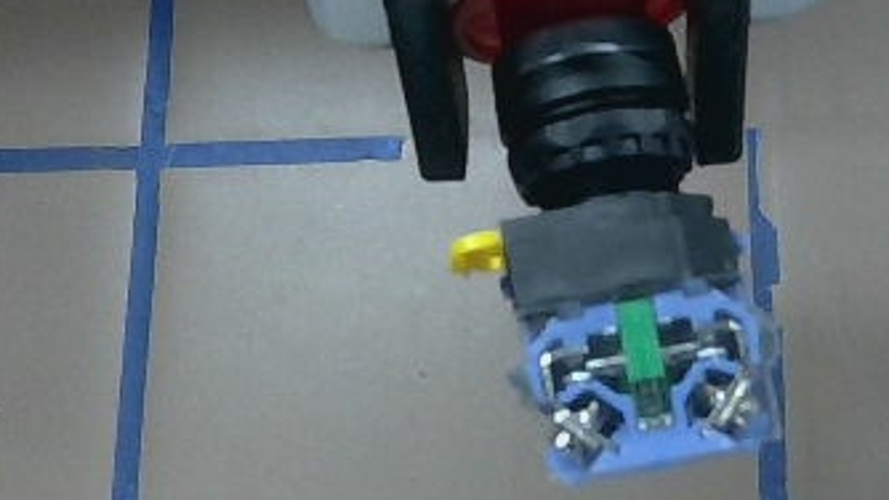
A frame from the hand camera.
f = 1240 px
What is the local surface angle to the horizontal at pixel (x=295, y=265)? 0°
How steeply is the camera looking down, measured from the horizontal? 73°
